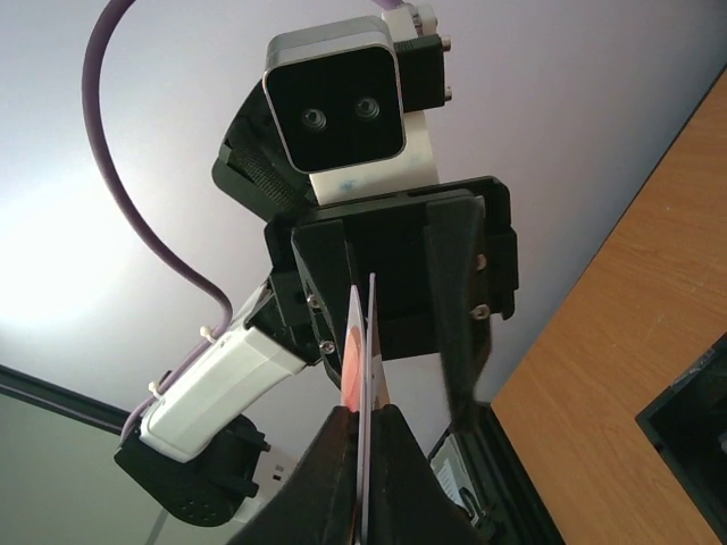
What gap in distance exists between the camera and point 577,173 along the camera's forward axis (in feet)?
2.223

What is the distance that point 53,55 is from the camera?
1.933 ft

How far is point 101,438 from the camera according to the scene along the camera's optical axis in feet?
2.604

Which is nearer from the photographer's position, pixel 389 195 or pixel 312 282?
pixel 312 282

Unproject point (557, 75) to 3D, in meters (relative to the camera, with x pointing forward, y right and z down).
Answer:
(0.633, 0.279, -0.280)

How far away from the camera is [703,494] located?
30.6 cm

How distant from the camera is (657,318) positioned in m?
0.494

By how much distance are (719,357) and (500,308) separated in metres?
0.262

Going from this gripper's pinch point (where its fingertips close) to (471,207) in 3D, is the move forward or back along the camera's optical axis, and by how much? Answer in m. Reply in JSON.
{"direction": "forward", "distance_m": 0.055}

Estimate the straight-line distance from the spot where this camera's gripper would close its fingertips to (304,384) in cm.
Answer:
69.6

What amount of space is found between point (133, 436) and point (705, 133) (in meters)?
0.714

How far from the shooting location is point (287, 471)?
44.0 cm

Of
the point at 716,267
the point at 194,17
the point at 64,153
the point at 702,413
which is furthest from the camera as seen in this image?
the point at 64,153

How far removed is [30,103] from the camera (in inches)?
23.86

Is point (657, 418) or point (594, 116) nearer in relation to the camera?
point (657, 418)

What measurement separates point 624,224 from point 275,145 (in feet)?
1.829

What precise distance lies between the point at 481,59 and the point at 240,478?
1.976ft

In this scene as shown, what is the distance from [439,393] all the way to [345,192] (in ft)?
2.216

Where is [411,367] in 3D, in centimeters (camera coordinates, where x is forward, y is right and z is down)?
(77.1, 8.4, 16.8)

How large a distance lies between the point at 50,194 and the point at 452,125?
23.59 inches

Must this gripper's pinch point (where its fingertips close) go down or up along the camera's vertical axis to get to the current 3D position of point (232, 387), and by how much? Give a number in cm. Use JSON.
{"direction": "down", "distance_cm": 5.6}

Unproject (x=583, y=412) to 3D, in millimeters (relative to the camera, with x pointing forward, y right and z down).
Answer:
(531, 265, 171)

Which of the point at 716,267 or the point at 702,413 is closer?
the point at 702,413

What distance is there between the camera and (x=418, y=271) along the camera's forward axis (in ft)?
0.576

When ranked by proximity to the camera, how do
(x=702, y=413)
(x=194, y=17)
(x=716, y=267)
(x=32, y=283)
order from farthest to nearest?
(x=32, y=283) → (x=194, y=17) → (x=716, y=267) → (x=702, y=413)

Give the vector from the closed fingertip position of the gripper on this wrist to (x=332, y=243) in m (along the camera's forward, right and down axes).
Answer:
(0.055, -0.012, -0.042)

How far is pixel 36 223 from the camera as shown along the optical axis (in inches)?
25.94
